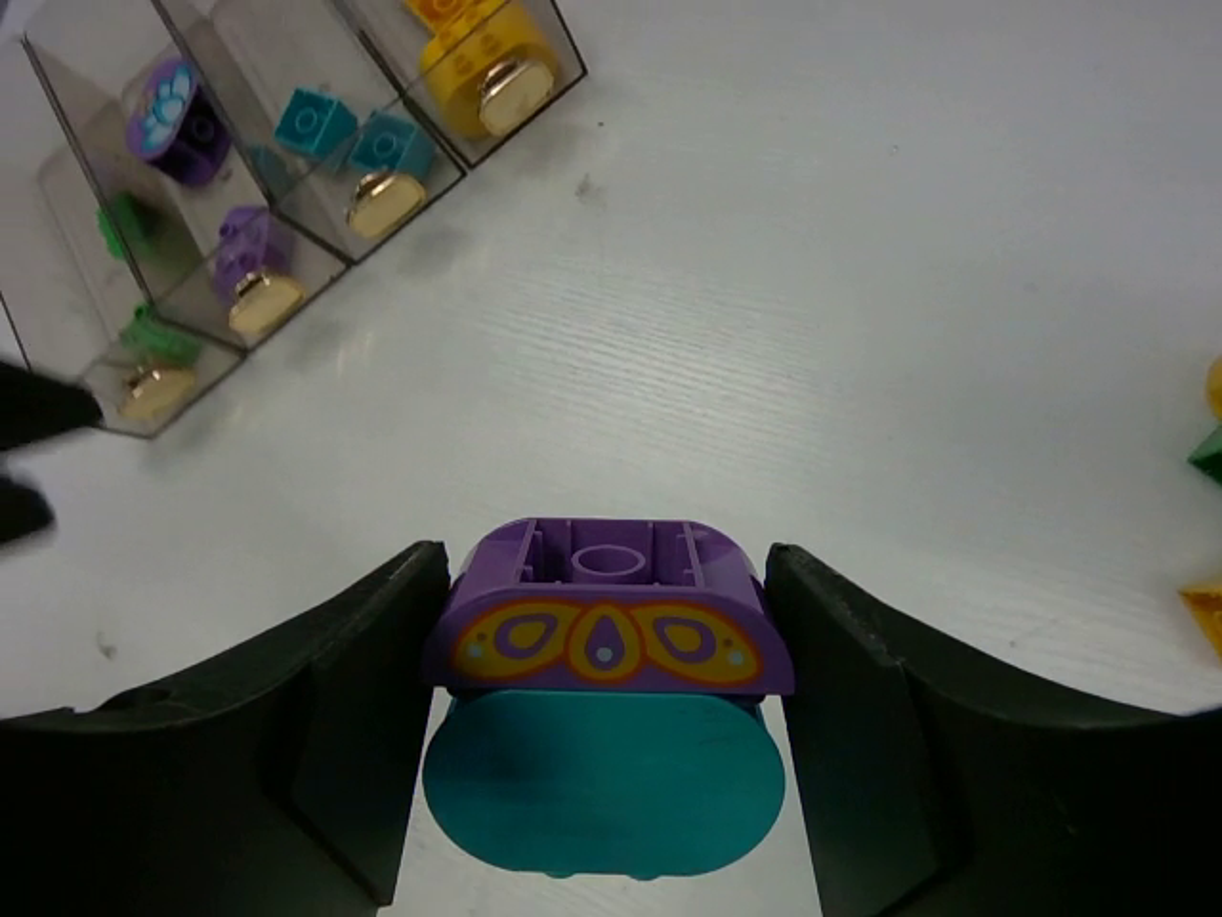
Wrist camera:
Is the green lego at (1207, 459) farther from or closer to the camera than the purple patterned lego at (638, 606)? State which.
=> farther
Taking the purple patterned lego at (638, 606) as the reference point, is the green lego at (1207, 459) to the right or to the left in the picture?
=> right
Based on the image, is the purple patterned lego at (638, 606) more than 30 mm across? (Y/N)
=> Y
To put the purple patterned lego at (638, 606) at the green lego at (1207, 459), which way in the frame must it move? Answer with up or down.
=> up
